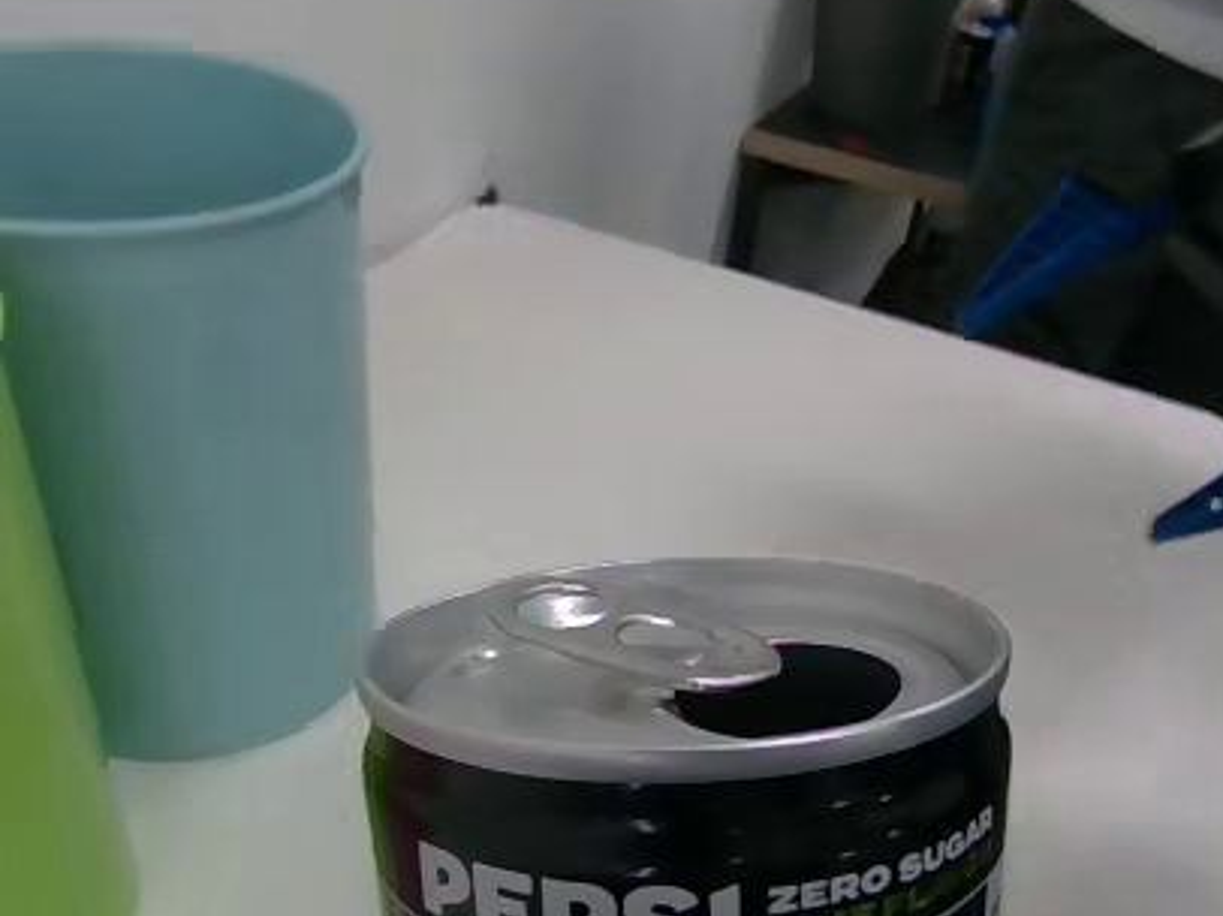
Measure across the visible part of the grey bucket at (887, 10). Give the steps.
Actual span ~ 17.0 cm
Edges: (819, 9), (948, 38)
Apparent span = sqrt((948 - 819)**2 + (38 - 9)**2) = 132 px
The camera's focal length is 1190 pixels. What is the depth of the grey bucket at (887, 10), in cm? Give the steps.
Distance from the camera = focal length * actual span / apparent span = 1190 * 17.0 / 132 = 153.3 cm
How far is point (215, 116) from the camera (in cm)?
44.2
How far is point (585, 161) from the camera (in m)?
1.06
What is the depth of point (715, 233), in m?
1.46
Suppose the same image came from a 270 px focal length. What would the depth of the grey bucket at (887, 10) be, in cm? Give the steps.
Distance from the camera = focal length * actual span / apparent span = 270 * 17.0 / 132 = 34.8 cm
